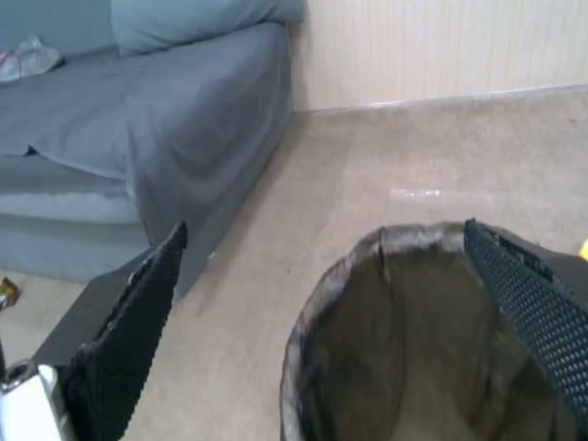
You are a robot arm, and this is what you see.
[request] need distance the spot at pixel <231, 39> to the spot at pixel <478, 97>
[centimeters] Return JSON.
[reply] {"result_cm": 83.8}
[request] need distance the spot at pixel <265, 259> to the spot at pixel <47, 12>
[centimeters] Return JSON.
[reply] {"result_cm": 127.5}
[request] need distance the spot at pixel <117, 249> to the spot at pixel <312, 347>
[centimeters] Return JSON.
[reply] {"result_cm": 60.0}
